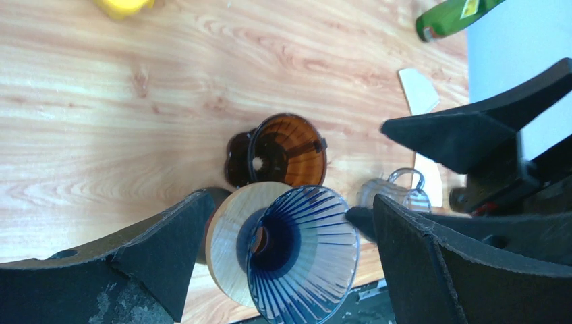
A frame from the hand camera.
Straight-line distance, gripper fingertips to the blue ribbed cone?

4.4 inches

